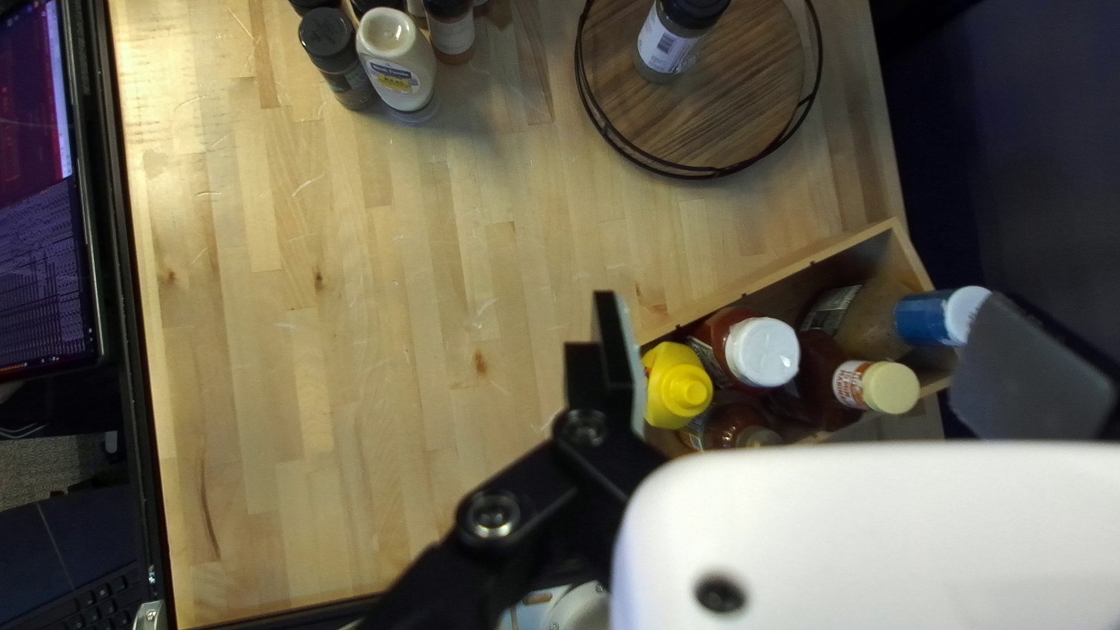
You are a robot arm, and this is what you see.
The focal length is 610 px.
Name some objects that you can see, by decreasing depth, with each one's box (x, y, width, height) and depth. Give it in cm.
round wooden tray: [576, 0, 246, 178], 60.9 cm
wooden box: [638, 219, 318, 236], 59.0 cm
computer monitor: [0, 0, 103, 382], 57.6 cm
yellow mustard bottle: [642, 342, 71, 88], 45.8 cm
white capped sauce bottle: [686, 306, 114, 90], 45.6 cm

